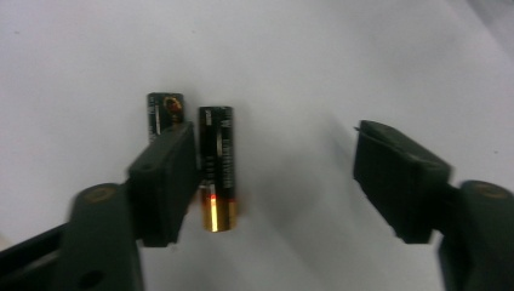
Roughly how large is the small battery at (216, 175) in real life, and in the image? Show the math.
True size: about 4.9 cm
Edge pixels: (214, 106), (219, 230)
Apparent size = sqrt((219 - 214)^2 + (230 - 106)^2) = 124 px
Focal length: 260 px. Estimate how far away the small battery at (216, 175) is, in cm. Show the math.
Distance = focal length * true size / apparent size = 260 * 4.9 / 124 = 10.3 cm
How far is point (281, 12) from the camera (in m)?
0.108
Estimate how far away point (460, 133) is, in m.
0.113
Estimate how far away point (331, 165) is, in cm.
11.5
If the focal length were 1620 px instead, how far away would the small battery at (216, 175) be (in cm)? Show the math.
Distance = focal length * true size / apparent size = 1620 * 4.9 / 124 = 64.0 cm
